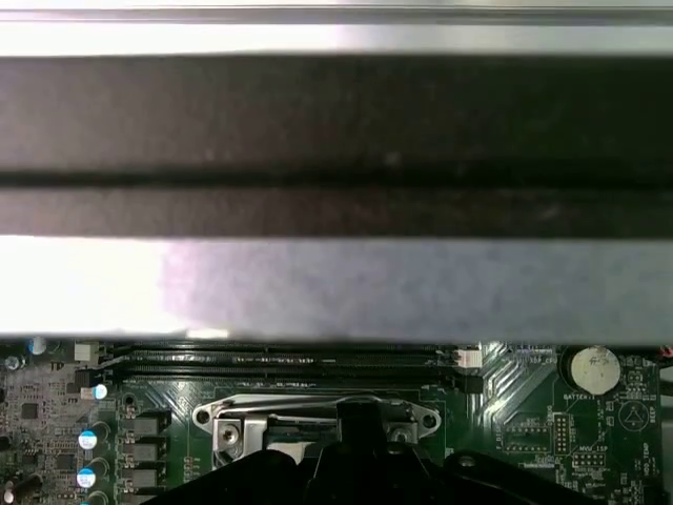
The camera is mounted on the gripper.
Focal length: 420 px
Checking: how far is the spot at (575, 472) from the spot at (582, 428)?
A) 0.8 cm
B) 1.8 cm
B
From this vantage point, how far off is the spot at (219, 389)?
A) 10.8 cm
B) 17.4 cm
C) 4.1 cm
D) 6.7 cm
B
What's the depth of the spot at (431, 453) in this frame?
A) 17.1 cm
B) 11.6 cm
A
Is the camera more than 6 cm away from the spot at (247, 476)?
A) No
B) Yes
B
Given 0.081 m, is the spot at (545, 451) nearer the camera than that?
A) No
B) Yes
A
